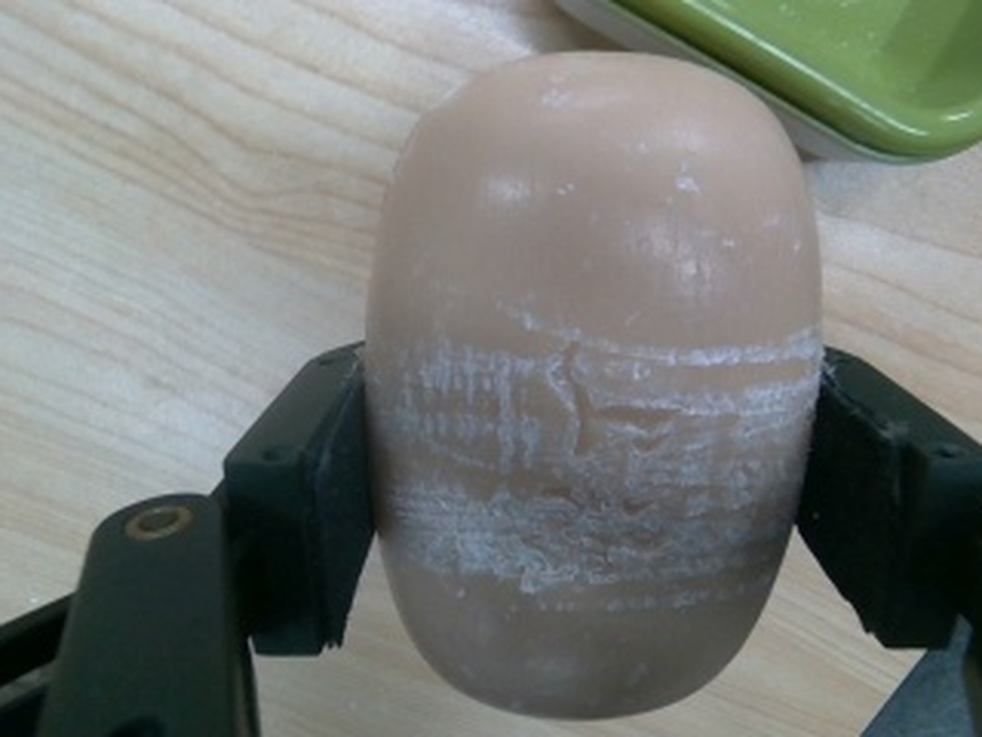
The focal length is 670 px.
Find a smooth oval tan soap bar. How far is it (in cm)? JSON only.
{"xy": [593, 345], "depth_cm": 6.8}
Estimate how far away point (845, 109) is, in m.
0.106
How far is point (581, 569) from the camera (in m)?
0.076
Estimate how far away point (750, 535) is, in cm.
8.0
